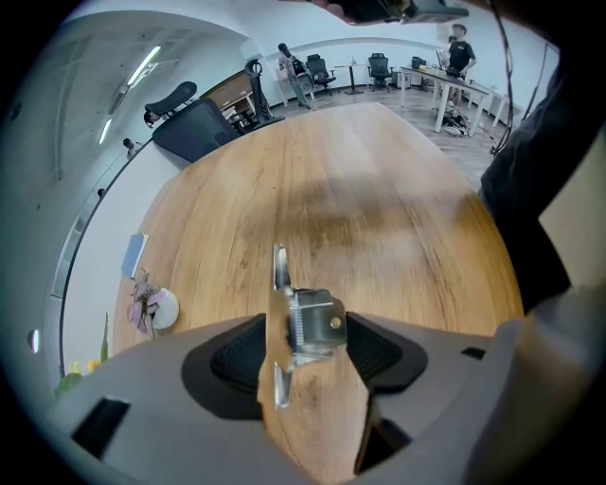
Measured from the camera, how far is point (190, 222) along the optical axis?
0.861ft

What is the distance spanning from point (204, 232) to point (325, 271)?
22.5 cm

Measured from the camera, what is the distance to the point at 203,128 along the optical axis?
641 mm

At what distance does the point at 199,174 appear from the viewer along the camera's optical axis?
0.375 meters

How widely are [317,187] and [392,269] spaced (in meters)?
0.149

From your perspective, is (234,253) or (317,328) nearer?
(317,328)

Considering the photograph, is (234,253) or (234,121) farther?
(234,121)

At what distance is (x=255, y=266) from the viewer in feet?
0.563

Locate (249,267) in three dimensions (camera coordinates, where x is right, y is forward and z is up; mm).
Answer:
(-68, 173, -31)

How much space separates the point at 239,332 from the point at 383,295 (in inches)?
4.86

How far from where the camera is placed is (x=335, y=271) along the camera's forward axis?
14.3 cm

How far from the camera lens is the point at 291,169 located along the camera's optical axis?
241 mm

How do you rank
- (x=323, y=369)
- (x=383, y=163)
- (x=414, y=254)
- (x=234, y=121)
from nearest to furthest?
(x=323, y=369) → (x=414, y=254) → (x=383, y=163) → (x=234, y=121)

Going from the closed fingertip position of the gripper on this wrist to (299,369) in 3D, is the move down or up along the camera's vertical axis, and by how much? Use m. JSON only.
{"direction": "down", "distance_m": 0.070}

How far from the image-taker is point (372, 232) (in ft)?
0.493

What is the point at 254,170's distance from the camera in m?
0.274

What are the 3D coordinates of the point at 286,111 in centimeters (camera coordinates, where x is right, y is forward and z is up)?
(-38.3, 258.3, 304.5)

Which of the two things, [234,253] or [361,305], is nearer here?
[361,305]

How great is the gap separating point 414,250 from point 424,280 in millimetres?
33

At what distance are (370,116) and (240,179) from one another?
359 millimetres

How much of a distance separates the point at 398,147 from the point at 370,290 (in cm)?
25.7

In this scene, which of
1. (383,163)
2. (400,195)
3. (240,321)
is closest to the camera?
(240,321)

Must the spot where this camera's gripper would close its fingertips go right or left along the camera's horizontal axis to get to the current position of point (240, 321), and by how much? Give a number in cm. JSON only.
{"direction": "left", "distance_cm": 4.6}

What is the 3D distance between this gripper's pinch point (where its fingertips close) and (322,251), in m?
0.066

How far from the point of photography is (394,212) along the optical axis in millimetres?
153

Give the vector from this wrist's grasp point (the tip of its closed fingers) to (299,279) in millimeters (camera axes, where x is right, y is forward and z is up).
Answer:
(-12, 39, 14)

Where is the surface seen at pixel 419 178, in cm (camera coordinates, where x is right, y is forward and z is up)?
(17.0, 16.3, 9.4)
